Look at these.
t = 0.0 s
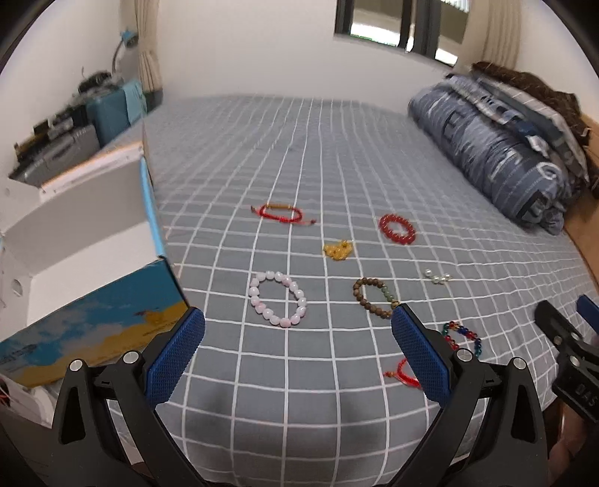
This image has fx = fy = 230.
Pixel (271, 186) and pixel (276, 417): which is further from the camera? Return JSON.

{"result": "pixel (271, 186)"}

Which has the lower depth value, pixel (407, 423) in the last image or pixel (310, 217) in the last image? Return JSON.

{"result": "pixel (407, 423) in the last image"}

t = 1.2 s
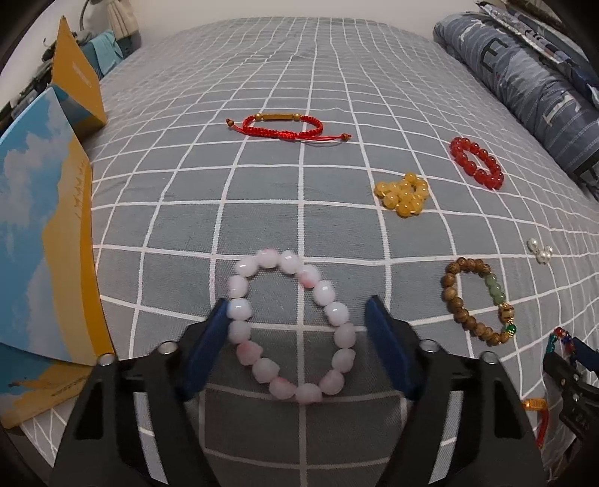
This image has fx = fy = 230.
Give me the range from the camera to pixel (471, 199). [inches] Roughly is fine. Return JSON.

{"result_in": 6}

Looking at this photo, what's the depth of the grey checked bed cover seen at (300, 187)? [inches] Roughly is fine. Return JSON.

{"result_in": 6}

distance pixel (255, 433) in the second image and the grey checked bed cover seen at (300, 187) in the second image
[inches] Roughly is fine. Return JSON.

{"result_in": 6}

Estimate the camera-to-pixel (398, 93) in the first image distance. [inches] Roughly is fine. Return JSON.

{"result_in": 37}

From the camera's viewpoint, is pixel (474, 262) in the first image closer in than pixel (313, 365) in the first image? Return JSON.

{"result": false}

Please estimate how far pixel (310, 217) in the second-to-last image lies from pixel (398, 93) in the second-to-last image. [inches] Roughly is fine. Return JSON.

{"result_in": 43}

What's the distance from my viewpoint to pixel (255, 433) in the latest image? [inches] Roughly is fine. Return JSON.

{"result_in": 3}

